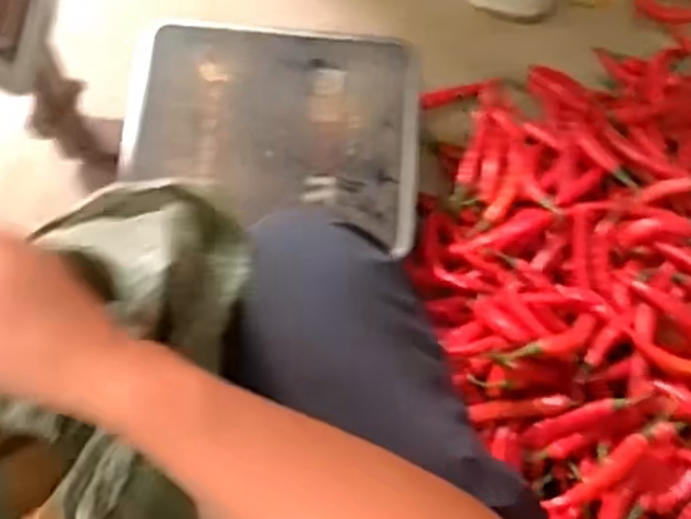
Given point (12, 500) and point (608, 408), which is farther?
point (608, 408)

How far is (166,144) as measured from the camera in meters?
0.976

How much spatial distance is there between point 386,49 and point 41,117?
414 millimetres

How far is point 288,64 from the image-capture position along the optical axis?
3.399 feet

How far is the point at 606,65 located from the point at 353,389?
82.0 cm

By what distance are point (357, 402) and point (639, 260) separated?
605 mm

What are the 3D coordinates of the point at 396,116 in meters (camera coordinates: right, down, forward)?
(0.055, -0.164, 1.004)

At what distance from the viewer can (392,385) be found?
46.9cm

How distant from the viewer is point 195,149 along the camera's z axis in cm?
97.8

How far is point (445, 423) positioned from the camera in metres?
0.468

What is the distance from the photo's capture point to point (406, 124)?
1001 millimetres

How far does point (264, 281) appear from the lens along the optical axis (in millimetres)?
495

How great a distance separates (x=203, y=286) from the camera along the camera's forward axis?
480 mm

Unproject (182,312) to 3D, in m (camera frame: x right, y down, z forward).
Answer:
(-0.095, 0.031, 0.472)

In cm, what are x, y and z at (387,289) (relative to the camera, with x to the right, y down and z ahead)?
(2.4, 1.9, 50.5)

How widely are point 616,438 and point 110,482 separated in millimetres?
600

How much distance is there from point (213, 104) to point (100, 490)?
0.659 m

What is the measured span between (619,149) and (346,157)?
1.062 feet

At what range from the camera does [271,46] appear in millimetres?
1049
